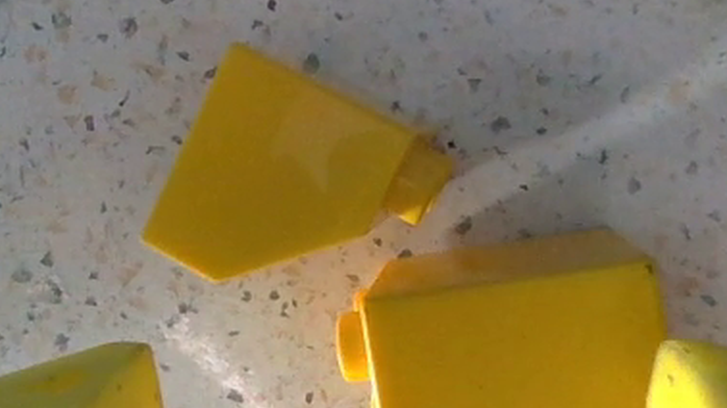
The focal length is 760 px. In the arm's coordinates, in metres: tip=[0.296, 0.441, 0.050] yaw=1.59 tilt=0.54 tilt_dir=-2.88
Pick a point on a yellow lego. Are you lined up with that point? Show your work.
Yellow lego: pixel (502, 357)
Where the gripper would land: (411, 365)
Error right in the picture ≈ 0.012 m
Error up in the picture ≈ 0.001 m
Picture right, in the arm's axes = (cos(yaw), sin(yaw)) = (cos(1.59), sin(1.59)) = (-0.019, 1.000)
Picture up, in the arm's axes = (-sin(yaw), cos(yaw)) = (-1.000, -0.019)
Move = error right × picture right + error up × picture up = 0.012 × (-0.019, 1.000) + 0.001 × (-1.000, -0.019) = (-0.001, 0.012) m
Goal = tip + move = (0.296, 0.441) + (-0.001, 0.012) = (0.295, 0.453) m
Length of the move = √((-0.001)² + 0.012²) = 0.012 m
Lined up (within 0.02 m)? 0.012 < 0.02, so yes
